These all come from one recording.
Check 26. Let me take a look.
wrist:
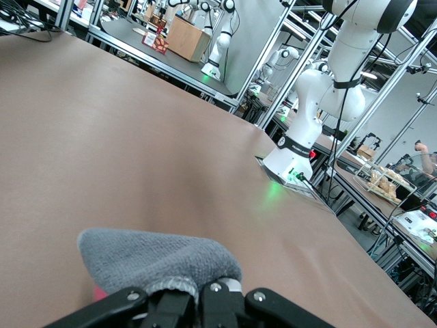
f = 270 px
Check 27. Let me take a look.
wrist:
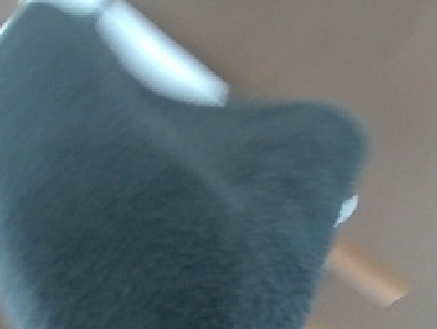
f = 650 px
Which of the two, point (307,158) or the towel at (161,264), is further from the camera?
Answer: point (307,158)
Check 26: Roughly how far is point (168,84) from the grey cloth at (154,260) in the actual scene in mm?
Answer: ~1437 mm
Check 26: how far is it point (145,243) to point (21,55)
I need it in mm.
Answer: ~905 mm
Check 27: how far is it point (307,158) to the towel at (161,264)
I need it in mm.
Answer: ~60 mm
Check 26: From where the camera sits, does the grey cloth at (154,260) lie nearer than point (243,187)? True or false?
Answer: true
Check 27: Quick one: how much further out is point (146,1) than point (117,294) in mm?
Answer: ~230 mm
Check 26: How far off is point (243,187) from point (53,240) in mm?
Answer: ~526 mm
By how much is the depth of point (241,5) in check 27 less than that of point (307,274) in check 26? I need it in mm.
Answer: 172 mm
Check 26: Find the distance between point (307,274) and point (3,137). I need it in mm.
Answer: ~623 mm
